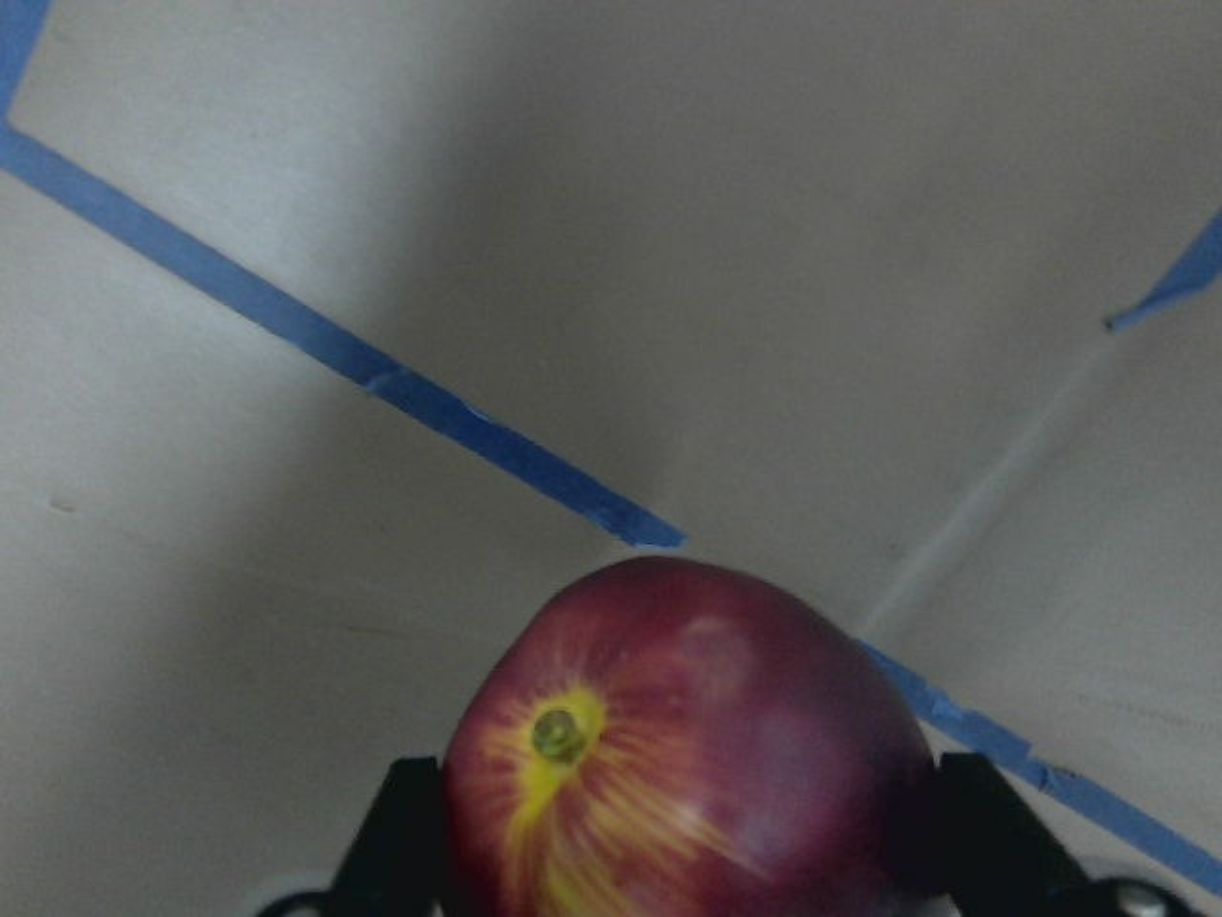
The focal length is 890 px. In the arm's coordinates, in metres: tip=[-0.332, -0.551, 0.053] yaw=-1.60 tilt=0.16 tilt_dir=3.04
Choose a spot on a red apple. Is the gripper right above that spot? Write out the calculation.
Red apple: at (680, 749)
Where the gripper would land: (669, 617)
Gap right in the image: about -0.002 m
Gap up in the image: about 0.025 m, after correcting for the viewing angle (in raw pixels, the point is below the landing spot)
Image right, in the arm's axes = (cos(yaw), sin(yaw)) = (cos(-1.60), sin(-1.60)) = (-0.029, -1.000)
Image up, in the arm's axes = (-sin(yaw), cos(yaw)) = (1.000, -0.029)
Move = gap right * image right + gap up * image up = -0.002 * (-0.029, -1.000) + 0.025 * (1.000, -0.029) = (0.025, 0.001) m
New position = tip + move = (-0.332, -0.551) + (0.025, 0.001) = (-0.307, -0.550) m
Distance to move = sqrt(0.025^2 + 0.001^2) = 0.025 m
Lined up (within 0.02 m)? 0.025 >= 0.02, so no
